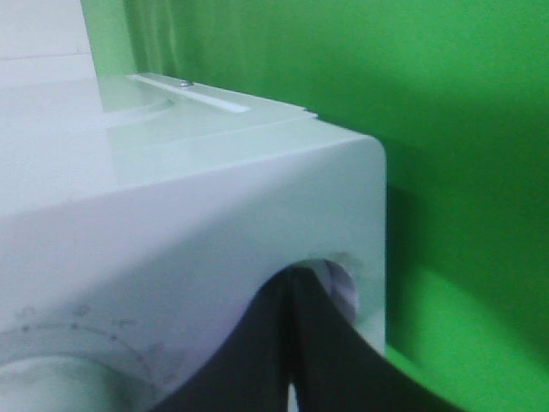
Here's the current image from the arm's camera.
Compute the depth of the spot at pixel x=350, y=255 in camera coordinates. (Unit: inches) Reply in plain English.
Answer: The camera sees the spot at pixel x=350, y=255 at a depth of 4.6 in.
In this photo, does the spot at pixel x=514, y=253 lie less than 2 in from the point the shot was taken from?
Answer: no
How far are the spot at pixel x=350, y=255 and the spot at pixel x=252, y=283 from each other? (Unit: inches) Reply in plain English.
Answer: A straight line from the spot at pixel x=350, y=255 to the spot at pixel x=252, y=283 would be 1.1 in long.
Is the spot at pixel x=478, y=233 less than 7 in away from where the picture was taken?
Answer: yes
